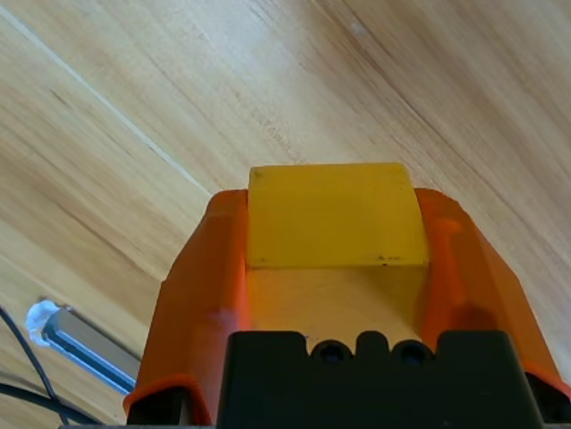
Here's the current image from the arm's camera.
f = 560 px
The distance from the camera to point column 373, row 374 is 78 millimetres.
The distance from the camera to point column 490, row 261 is 112 millimetres.
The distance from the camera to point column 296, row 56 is 220 millimetres.
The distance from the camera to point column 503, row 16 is 203 millimetres.
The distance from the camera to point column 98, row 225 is 278 millimetres.
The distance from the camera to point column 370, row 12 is 207 millimetres.
